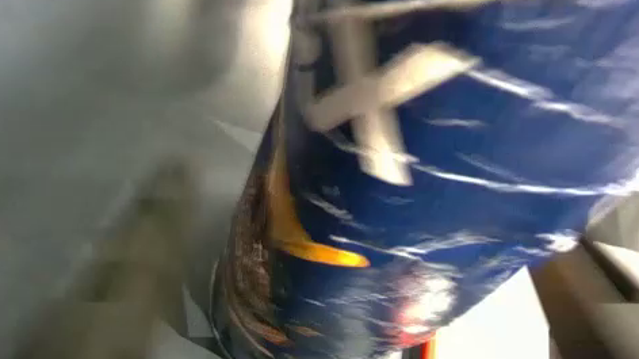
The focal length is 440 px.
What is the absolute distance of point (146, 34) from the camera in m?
0.24

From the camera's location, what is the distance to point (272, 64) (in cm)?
24.5

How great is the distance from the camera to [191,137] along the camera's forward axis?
203mm

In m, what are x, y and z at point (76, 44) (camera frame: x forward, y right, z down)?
(0.224, -0.125, -0.070)

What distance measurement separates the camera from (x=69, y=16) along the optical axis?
235mm

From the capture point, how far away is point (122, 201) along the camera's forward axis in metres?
0.18

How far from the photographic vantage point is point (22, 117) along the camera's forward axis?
0.626ft

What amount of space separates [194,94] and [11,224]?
9.8cm

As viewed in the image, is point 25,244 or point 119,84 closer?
point 25,244

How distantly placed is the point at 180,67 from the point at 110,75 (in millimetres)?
35

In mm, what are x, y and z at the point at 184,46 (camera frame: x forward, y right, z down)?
(240, -74, -72)

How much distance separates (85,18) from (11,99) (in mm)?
68

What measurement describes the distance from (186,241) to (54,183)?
0.06 meters

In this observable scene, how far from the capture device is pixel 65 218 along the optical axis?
6.57 inches

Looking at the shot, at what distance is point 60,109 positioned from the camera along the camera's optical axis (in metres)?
0.20

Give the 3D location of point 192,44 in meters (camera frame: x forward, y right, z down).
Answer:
(0.244, -0.070, -0.075)

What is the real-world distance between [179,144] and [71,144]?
4.5cm

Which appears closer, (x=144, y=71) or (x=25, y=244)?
(x=25, y=244)

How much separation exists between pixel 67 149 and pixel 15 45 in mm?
74

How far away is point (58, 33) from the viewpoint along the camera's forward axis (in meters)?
0.23
